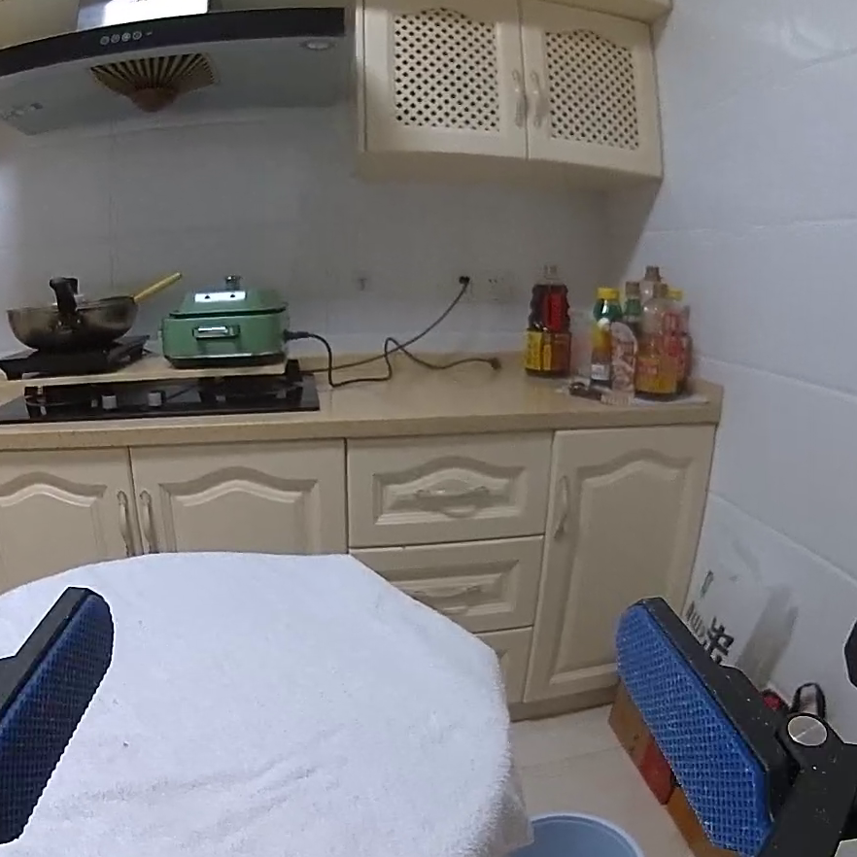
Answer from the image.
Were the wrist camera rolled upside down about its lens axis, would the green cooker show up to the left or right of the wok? left
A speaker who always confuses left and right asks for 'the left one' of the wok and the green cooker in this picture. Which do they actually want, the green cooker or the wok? the green cooker
